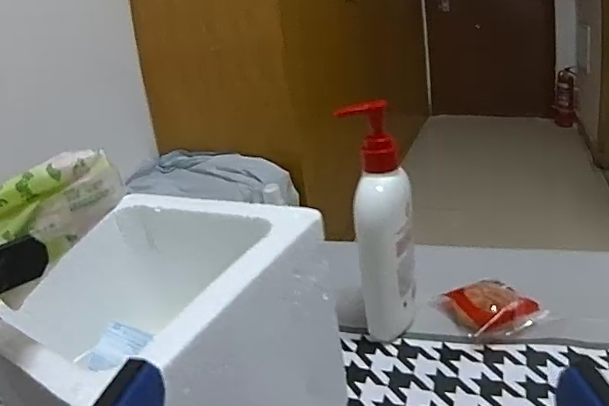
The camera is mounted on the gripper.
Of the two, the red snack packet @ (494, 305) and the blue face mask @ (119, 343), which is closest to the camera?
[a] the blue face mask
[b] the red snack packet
[a]
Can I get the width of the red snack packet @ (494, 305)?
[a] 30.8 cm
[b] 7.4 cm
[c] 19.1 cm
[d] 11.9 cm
[b]
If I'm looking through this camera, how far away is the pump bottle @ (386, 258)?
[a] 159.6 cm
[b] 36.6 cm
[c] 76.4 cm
[b]
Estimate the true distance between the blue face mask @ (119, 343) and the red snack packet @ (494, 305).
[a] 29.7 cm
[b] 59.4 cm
[a]
